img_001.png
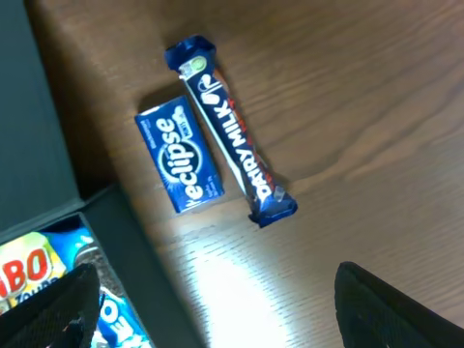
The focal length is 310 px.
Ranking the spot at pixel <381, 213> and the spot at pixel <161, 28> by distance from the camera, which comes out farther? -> the spot at pixel <381, 213>
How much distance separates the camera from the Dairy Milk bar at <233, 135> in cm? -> 21.5 cm
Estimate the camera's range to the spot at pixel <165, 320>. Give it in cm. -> 21.8 cm
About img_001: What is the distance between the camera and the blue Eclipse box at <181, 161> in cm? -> 22.2 cm
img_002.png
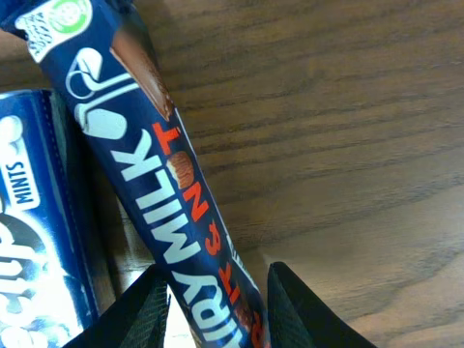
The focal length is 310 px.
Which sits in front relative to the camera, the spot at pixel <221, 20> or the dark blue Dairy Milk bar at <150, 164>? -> the dark blue Dairy Milk bar at <150, 164>
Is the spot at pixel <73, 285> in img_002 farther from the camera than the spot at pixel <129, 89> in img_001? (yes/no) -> no
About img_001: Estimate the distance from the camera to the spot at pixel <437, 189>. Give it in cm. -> 27.3 cm
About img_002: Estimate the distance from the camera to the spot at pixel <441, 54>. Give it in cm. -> 10.3 cm
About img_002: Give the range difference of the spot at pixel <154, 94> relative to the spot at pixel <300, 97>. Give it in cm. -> -3.0 cm
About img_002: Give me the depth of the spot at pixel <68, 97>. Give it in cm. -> 6.8 cm
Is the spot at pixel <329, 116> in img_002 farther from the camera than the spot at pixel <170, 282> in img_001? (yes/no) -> no
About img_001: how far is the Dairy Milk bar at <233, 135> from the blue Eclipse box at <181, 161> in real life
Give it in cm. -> 4.1 cm
